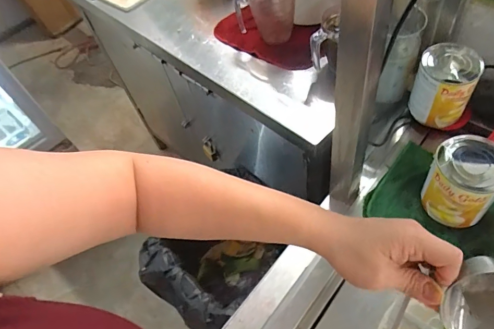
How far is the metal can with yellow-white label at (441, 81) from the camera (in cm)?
65.9
